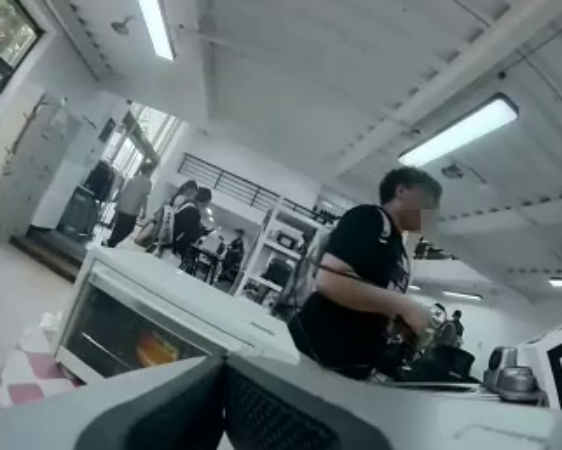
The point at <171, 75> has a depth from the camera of 2.88 m.
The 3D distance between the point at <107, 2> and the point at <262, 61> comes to 1.77 m.
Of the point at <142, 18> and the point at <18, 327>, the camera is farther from the point at <142, 18>.
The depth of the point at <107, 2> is 1.81 m.
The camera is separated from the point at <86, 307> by 0.40 m.
